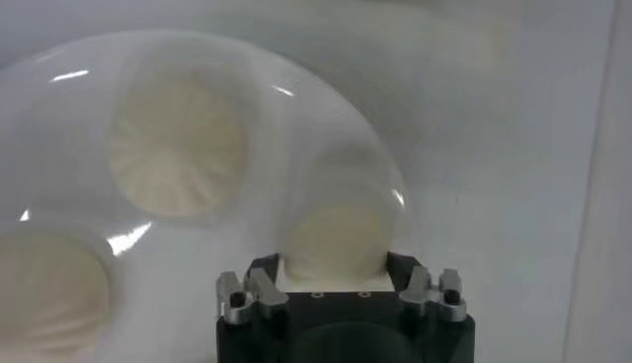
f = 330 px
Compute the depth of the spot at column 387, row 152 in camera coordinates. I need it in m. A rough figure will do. 0.23 m.
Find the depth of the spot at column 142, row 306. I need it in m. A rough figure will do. 0.21 m.
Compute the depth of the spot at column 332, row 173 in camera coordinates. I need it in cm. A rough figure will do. 23 cm.
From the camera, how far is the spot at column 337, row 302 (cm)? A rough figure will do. 15 cm.
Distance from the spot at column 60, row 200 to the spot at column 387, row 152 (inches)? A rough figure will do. 8 in.
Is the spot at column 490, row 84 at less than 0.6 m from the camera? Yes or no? Yes.
